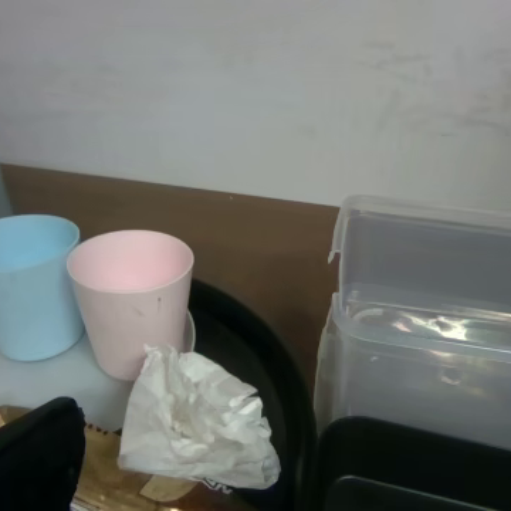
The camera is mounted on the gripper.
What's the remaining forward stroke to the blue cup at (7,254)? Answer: about 22.5 centimetres
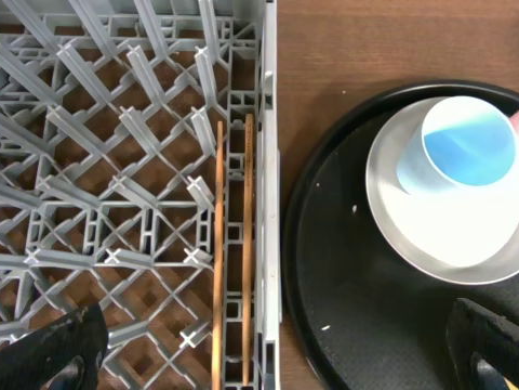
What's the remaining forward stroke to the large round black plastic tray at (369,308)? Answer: about 17.5 centimetres
